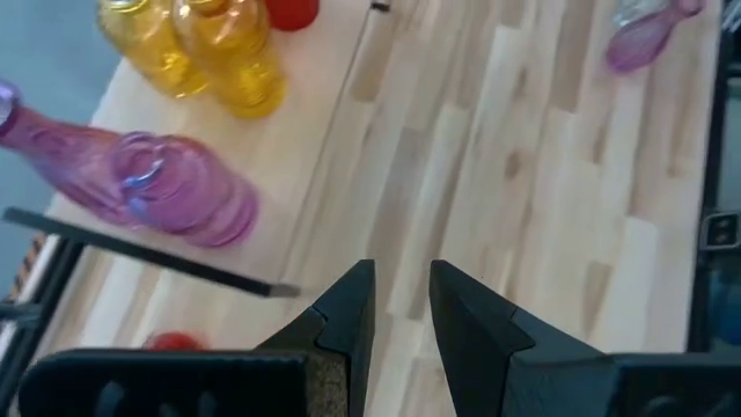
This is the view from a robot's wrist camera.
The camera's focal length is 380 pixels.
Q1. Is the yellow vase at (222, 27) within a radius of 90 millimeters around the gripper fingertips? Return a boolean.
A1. false

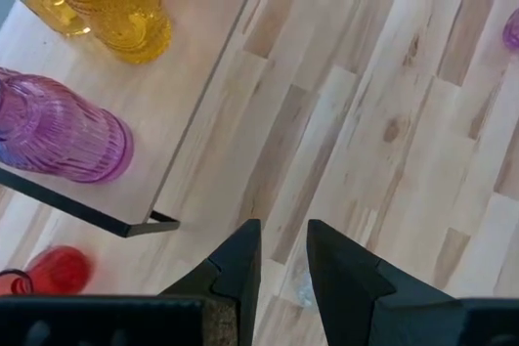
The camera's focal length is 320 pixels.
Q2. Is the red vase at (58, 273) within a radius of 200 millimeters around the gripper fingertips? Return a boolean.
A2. false

